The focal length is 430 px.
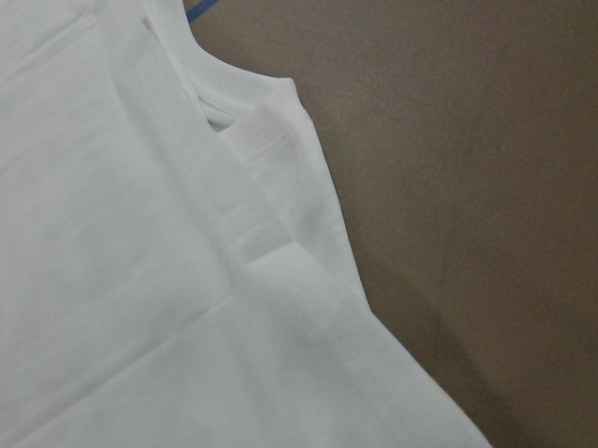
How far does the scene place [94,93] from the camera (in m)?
0.269

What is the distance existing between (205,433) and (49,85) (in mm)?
244

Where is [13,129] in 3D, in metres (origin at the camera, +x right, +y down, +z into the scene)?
(-0.187, -0.062, 0.283)

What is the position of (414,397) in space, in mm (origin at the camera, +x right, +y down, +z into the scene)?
(42, 64, 160)

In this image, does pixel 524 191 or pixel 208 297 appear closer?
pixel 524 191

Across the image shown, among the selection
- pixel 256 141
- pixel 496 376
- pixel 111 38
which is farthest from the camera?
pixel 111 38

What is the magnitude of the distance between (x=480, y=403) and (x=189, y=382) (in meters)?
0.119

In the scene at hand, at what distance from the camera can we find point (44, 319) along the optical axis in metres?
0.226

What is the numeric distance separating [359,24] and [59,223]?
0.196m

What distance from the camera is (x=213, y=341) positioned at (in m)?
0.194

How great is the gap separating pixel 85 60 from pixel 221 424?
243 mm

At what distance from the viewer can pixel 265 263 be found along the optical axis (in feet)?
0.648

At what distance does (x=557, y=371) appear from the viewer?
150mm

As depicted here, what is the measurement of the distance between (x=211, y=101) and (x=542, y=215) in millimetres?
171

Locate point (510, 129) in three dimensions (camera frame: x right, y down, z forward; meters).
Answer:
(0.090, -0.040, 0.184)

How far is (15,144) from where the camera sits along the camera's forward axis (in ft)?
0.910

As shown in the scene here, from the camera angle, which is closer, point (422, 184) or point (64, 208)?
point (422, 184)

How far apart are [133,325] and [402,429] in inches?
5.13

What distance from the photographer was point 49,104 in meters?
0.281

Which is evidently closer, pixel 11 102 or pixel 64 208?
pixel 64 208

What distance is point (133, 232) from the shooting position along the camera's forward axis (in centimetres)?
22.5

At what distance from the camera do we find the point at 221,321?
0.641ft

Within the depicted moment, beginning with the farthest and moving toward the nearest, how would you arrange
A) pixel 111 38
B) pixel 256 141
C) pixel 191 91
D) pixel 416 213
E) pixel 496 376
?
pixel 111 38
pixel 191 91
pixel 256 141
pixel 416 213
pixel 496 376
